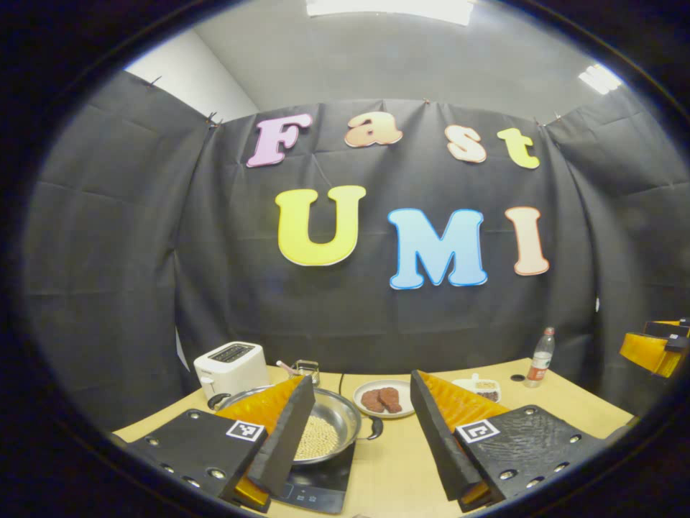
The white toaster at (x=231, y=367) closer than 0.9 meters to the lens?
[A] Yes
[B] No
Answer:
A
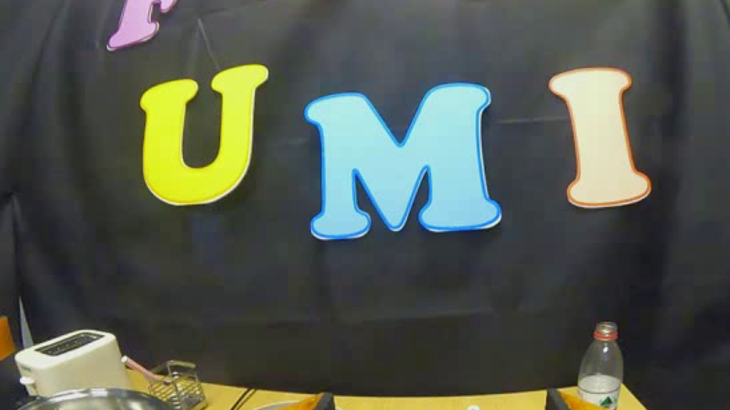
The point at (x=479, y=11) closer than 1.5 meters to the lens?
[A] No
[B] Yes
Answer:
B
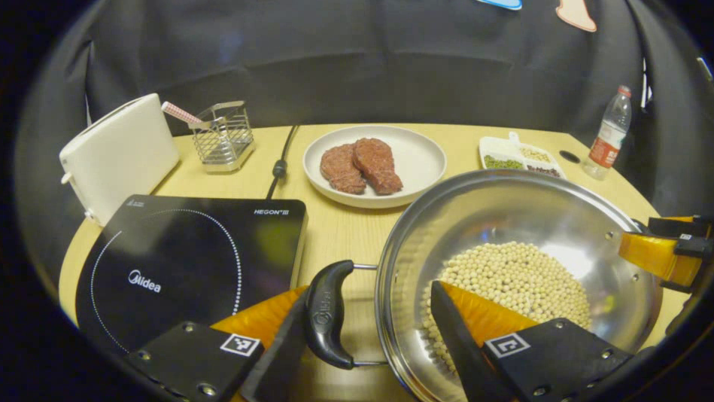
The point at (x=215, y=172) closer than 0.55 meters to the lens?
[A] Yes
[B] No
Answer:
A
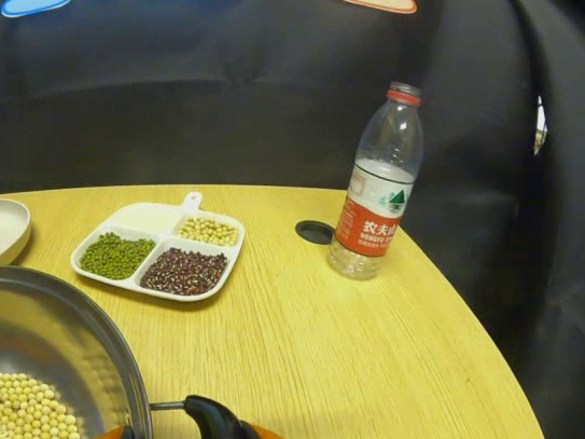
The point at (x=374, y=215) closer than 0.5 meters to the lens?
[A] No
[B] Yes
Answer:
B
